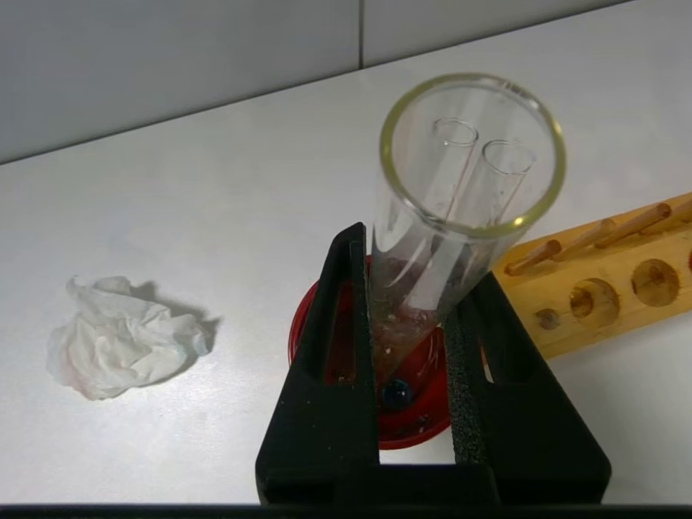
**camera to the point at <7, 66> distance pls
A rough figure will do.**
0.25 m

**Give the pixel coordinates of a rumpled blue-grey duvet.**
Not visible

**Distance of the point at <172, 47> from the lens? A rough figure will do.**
0.27 m

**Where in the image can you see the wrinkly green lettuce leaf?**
Not in view

